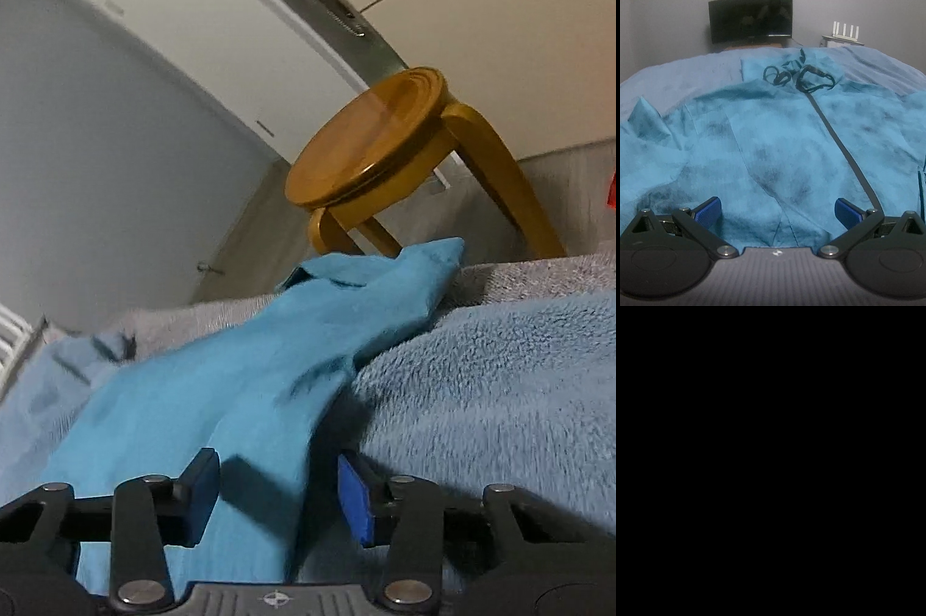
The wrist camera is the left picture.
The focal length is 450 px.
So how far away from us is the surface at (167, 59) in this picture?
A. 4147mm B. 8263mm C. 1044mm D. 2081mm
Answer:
D
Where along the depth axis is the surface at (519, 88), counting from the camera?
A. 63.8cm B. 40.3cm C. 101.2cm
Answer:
C
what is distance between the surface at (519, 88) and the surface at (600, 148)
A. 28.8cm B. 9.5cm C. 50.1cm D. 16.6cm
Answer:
A
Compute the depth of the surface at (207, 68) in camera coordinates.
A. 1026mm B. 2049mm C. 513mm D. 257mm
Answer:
B
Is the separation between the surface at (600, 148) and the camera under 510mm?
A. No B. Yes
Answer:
A
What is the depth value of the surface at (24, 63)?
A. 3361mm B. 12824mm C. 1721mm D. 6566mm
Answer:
C
